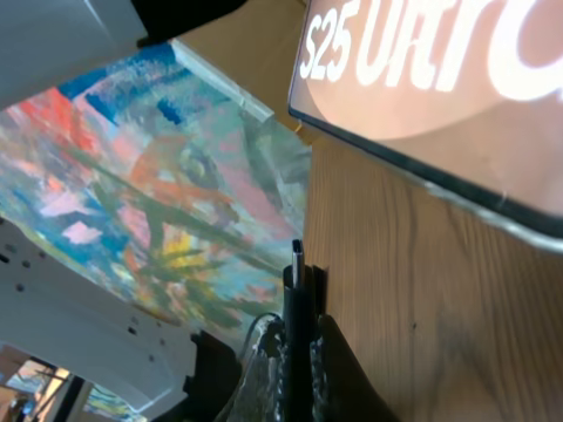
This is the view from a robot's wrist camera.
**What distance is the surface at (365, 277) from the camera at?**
Approximately 461 mm.

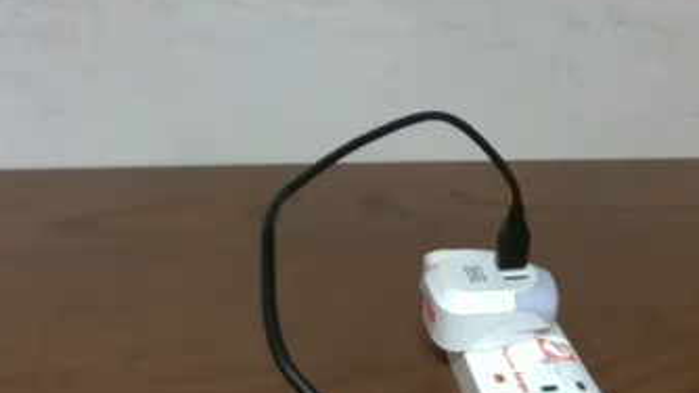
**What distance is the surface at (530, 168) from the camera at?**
Approximately 639 mm.

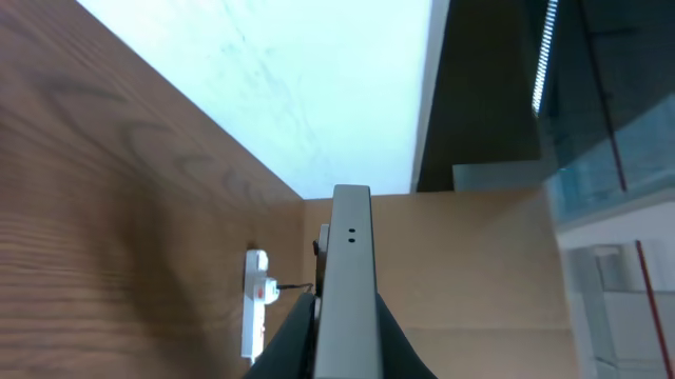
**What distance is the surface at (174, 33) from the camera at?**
Approximately 390 mm.

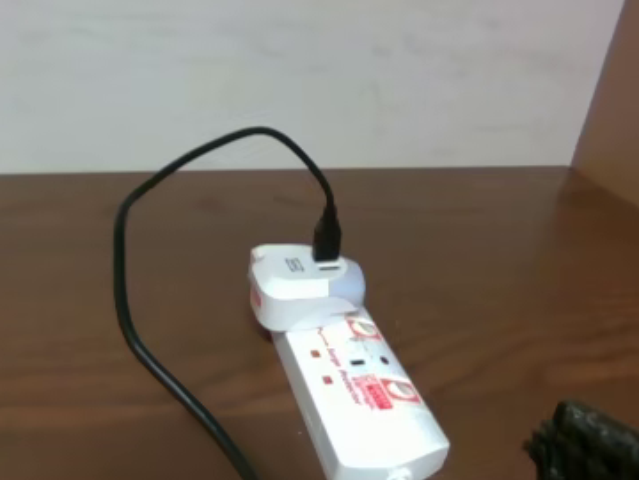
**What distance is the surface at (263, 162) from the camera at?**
Approximately 636 mm.

